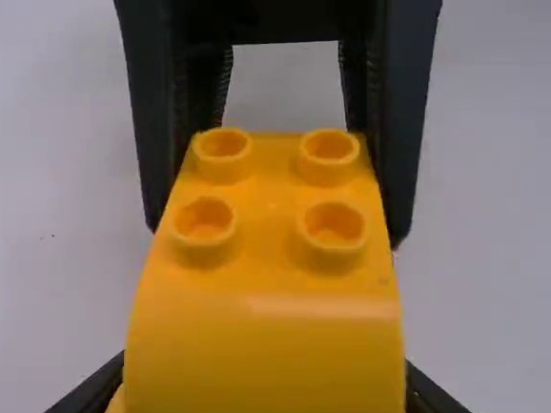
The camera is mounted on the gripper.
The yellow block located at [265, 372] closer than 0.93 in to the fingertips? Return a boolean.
False
